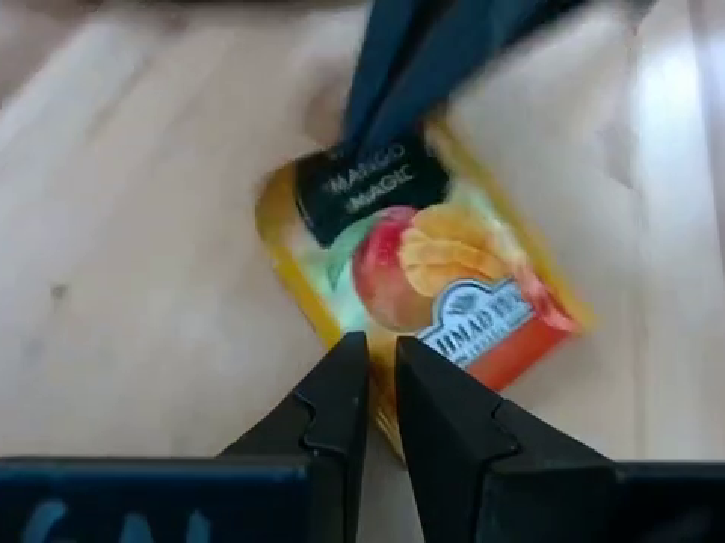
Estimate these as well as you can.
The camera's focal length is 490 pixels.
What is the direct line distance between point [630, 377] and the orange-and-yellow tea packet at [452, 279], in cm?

Estimated: 5.8 centimeters.

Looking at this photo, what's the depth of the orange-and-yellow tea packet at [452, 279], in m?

About 0.111 meters.

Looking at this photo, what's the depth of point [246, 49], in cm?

It's 12.3 centimeters away.

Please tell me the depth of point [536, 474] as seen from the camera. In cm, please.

The depth is 4.9 centimeters.

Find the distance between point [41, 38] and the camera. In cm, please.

Approximately 10.2 centimeters.

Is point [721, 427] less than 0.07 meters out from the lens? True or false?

false

